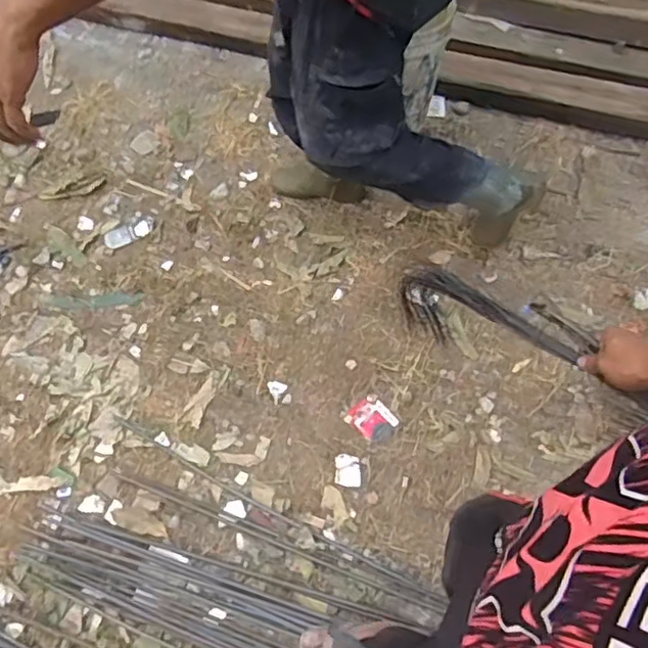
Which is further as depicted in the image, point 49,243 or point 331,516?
point 49,243

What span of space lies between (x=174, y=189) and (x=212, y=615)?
126.8 centimetres

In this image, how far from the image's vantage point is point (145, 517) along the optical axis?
60.75 inches

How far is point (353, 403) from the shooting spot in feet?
5.445

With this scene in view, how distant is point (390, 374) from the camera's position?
168.1 cm

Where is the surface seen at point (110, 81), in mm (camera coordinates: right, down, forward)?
(-786, -895, 2355)

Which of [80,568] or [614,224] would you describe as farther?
[614,224]

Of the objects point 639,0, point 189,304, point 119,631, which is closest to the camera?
point 119,631

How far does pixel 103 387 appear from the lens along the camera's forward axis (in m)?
1.728

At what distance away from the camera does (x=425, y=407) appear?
164.6 centimetres

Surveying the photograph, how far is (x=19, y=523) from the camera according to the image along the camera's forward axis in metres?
1.552

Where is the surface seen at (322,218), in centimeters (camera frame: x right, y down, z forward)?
(-0.5, -32.0, 193.1)

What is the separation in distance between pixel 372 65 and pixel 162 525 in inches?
44.47

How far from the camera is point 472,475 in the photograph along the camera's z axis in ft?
5.117

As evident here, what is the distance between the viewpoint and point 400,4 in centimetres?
106.2

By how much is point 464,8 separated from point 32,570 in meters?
2.116

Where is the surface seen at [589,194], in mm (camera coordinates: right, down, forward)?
(806, -393, 1942)

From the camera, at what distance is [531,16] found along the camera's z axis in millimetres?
2117

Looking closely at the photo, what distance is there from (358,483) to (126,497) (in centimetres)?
57.4

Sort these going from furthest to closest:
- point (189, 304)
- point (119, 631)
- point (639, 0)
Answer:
point (639, 0), point (189, 304), point (119, 631)

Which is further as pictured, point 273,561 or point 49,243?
point 49,243

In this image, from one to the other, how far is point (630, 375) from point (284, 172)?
1.492 metres

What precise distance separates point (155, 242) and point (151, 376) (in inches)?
17.35
